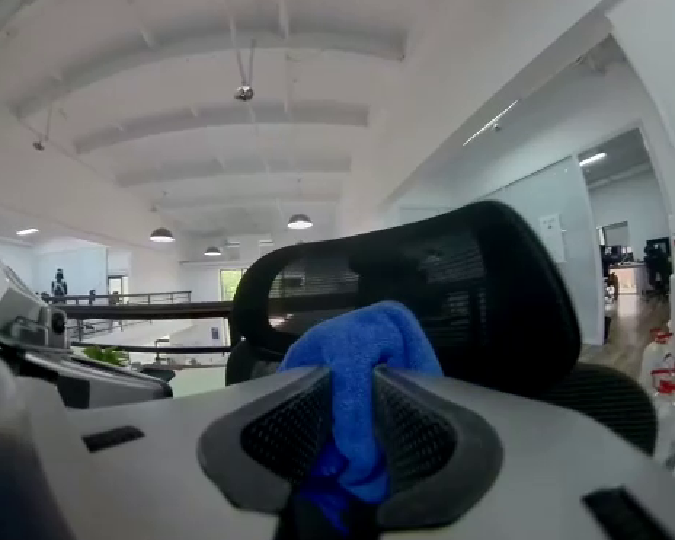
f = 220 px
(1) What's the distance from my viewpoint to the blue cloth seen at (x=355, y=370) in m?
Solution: Around 0.10 m.
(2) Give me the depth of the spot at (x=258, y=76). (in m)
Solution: Around 2.22 m.
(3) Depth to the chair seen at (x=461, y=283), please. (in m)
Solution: Around 0.15 m.
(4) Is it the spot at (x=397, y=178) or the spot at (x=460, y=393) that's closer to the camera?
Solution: The spot at (x=460, y=393).
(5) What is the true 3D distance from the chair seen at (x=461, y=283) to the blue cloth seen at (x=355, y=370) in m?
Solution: Around 0.11 m.
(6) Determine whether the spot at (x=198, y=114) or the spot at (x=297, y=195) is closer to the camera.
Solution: The spot at (x=198, y=114).
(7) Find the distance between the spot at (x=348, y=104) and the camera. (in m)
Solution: Around 2.88 m.
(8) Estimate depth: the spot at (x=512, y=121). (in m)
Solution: Around 2.13 m.
